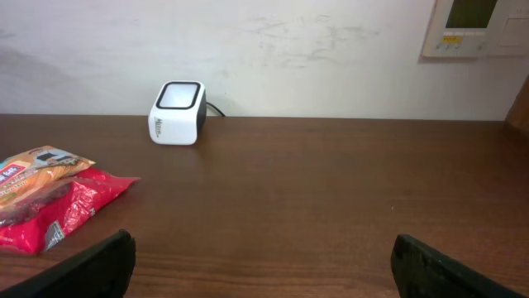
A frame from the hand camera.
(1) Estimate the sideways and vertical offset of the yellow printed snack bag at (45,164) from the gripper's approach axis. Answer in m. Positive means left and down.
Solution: [+0.303, +0.102]
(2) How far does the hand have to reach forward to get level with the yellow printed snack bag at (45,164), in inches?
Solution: 9.9
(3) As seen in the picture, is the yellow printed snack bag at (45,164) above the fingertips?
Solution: yes
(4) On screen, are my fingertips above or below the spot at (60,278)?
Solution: above
